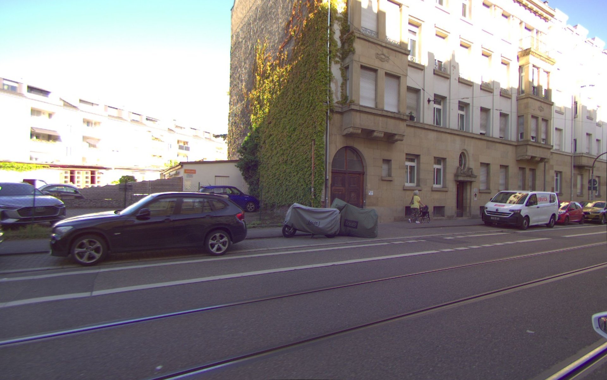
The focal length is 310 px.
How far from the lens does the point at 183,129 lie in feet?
230

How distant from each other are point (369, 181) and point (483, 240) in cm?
630

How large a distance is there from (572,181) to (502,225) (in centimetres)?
1917

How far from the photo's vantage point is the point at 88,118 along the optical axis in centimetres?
5347

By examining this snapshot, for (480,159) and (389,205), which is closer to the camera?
(389,205)

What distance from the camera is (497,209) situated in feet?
53.7

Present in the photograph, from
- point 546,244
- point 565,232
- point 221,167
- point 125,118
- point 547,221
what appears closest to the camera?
point 546,244

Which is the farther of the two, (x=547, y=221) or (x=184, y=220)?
(x=547, y=221)

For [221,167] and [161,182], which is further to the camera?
[221,167]

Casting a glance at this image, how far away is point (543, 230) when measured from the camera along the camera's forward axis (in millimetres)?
14468

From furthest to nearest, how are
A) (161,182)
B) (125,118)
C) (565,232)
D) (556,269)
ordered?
(125,118) → (161,182) → (565,232) → (556,269)

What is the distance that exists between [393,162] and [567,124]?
22135 mm

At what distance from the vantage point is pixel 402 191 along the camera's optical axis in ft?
56.5

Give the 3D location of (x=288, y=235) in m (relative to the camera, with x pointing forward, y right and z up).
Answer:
(10.84, -0.61, -1.45)

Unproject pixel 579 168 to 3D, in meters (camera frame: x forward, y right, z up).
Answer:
(28.75, 25.25, 2.09)

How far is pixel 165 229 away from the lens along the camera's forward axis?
7438mm

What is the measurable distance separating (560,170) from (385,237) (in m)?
25.3

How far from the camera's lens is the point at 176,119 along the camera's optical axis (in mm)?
69725

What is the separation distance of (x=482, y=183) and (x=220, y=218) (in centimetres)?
1983

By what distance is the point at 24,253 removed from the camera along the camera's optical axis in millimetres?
7213

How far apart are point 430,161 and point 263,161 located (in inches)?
395

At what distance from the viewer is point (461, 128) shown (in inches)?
811

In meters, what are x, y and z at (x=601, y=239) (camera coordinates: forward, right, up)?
(11.27, 10.69, -1.63)
